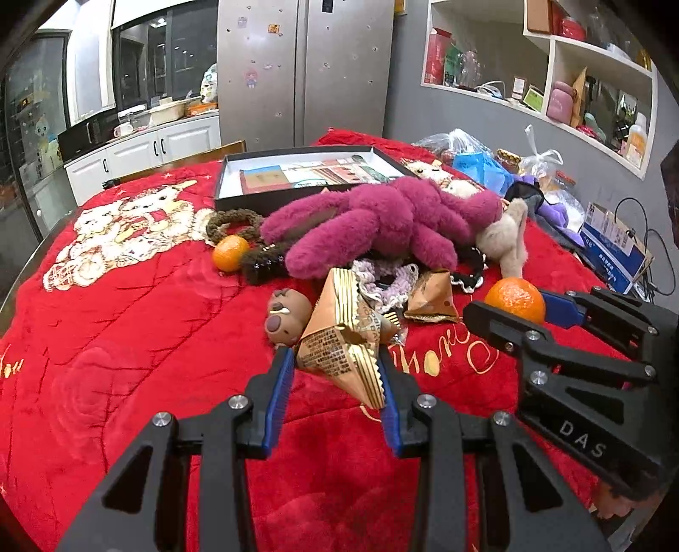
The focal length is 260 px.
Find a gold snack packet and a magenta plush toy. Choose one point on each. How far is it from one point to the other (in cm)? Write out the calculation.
Gold snack packet: pixel (430, 301), depth ≈ 20.5 cm
Magenta plush toy: pixel (402, 217), depth ≈ 20.7 cm
Difference across the image ≈ 7.3 cm
Depth difference = 20.7 - 20.5 = 0.2 cm
Distance = √(difference across the image² + depth difference²) = √(7.3² + 0.2²) = 7.3 cm
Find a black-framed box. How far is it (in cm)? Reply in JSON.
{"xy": [258, 181], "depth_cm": 41.3}
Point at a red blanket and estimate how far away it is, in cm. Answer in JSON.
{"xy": [128, 326], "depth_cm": 19.1}
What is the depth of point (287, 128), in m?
1.168
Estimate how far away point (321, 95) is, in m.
1.080
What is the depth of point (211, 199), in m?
0.377
